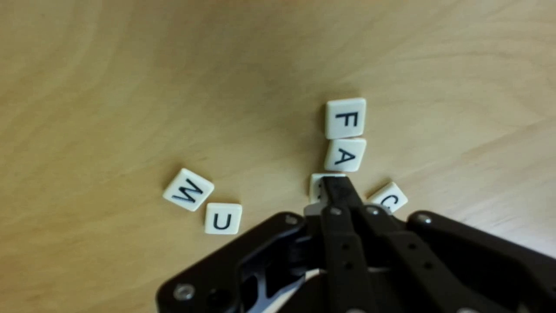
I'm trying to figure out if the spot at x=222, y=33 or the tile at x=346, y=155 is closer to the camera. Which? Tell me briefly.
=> The spot at x=222, y=33, I think.
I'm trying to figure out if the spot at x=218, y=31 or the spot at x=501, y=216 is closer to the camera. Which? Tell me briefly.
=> The spot at x=218, y=31, I think.
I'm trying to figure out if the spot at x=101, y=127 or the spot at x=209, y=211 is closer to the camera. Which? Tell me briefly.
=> The spot at x=101, y=127, I think.
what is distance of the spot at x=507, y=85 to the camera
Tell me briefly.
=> Estimated at 0.16m.
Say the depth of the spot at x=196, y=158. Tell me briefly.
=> Around 0.15m.
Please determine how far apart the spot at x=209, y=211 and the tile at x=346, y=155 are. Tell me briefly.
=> The distance is about 0.08m.
